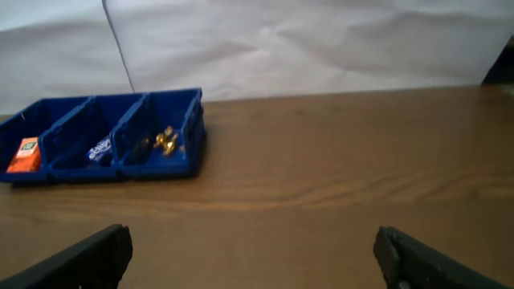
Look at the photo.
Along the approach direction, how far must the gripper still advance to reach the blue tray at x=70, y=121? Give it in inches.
Approx. 11.4 in
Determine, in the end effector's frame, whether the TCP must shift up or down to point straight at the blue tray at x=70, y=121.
Down
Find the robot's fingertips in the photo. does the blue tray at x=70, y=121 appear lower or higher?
Higher
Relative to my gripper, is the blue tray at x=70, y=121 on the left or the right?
Left
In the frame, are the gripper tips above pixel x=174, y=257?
Yes
